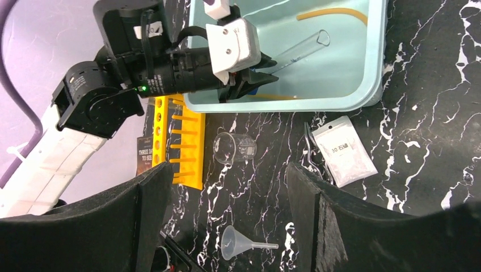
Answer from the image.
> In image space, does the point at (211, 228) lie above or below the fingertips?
Below
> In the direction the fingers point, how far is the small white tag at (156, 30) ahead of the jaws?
Roughly 177 mm
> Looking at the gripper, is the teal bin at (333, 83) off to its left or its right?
Right
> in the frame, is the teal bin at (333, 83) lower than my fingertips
No
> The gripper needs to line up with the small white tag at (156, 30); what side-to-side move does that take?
81 mm left
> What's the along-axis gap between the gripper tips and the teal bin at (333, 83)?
Roughly 232 mm
